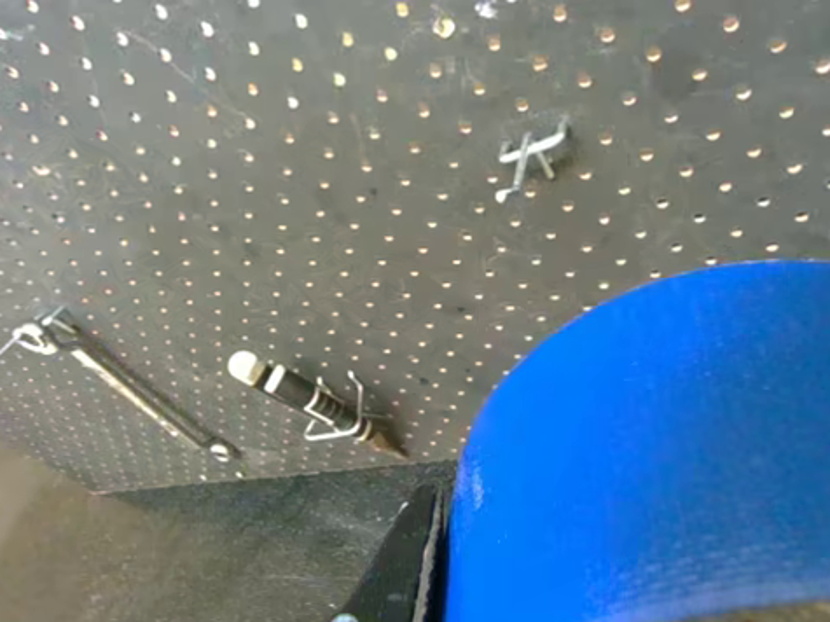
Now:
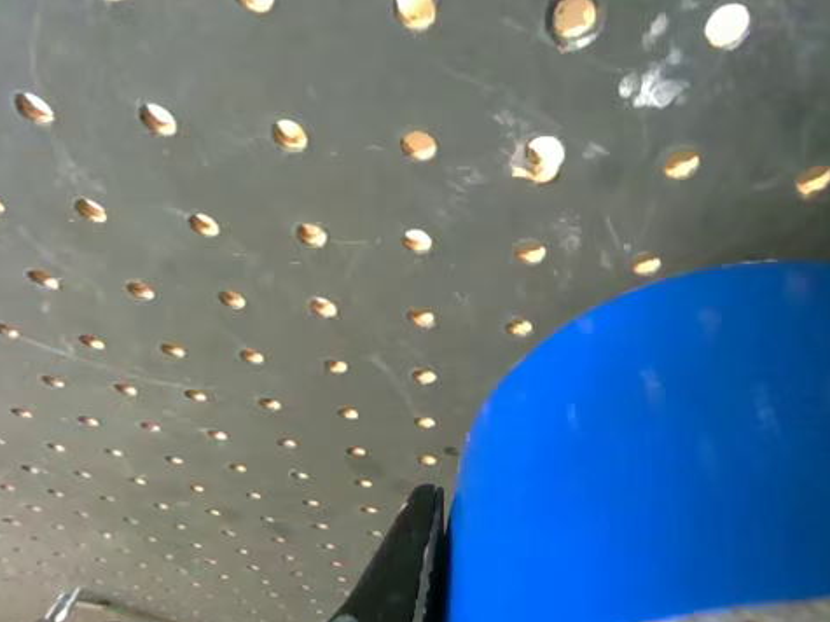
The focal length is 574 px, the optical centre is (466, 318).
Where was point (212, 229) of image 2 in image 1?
[302, 24]
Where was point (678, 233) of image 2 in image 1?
[493, 75]
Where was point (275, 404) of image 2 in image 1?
[291, 139]
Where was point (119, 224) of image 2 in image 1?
[261, 9]
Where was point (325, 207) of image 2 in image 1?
[357, 25]
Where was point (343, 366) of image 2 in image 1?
[335, 119]
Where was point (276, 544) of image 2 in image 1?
[244, 266]
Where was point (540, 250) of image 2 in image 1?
[440, 71]
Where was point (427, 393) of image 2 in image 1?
[373, 146]
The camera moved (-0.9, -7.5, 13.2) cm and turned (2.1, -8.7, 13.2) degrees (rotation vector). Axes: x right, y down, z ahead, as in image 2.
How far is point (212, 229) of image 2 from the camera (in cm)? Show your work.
Same point in image 1: (302, 24)
Lens distortion: small
With the camera's turn undone = (302, 24) rotated by (-2.1, 8.7, -13.2) degrees = (338, 93)
Disparity in y = 93 − 229 = -136 px
Pixels from centre = 93 − 318 = -225 px
Depth = (focal length × move down − pixels from centre × move ahead) / disparity = (574 × (-7.5) − (-225) × 13.2) / (-136) = (-4305 − (-2970)) / (-136) = -1335 / (-136) = 9.8 cm
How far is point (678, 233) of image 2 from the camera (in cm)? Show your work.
Same point in image 1: (493, 75)
Lens distortion: small
With the camera's turn undone = (493, 75) rotated by (-2.1, 8.7, -13.2) degrees = (526, 87)
Disparity in x = 526 − 678 = -152 px
Pixels from centre = 526 − 466 = 60 px
Depth = (focal length × move right − pixels from centre × move ahead) / disparity = (574 × (-0.9) − 60 × 13.2) / (-152) = (-516.6 − 792) / (-152) = -1308.6 / (-152) = 8.6 cm
